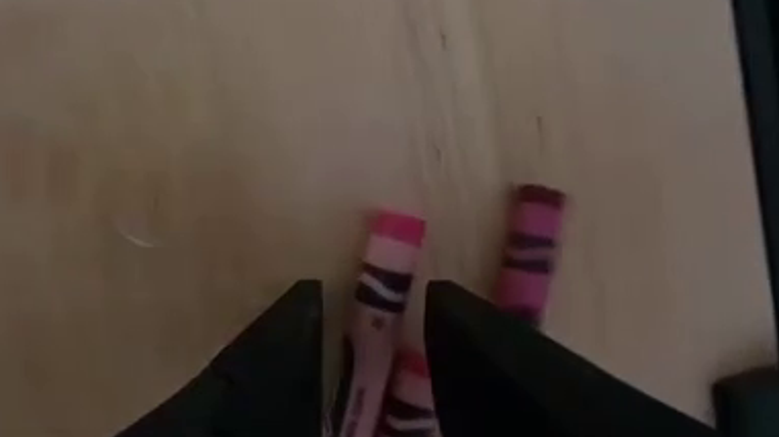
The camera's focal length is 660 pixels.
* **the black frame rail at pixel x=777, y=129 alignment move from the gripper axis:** right: 8.2 cm, up: 2.3 cm
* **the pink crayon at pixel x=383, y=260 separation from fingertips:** 0.9 cm
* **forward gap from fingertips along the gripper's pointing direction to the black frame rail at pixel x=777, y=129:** 3.4 cm
